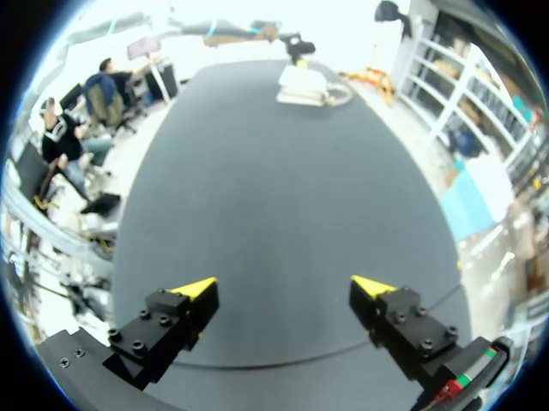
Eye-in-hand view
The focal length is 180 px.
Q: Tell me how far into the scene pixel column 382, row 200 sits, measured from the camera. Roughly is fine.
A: roughly 31cm
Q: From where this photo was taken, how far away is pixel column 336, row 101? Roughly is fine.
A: roughly 49cm
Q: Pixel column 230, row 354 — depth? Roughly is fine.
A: roughly 18cm
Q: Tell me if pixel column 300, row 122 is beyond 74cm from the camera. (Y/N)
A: N
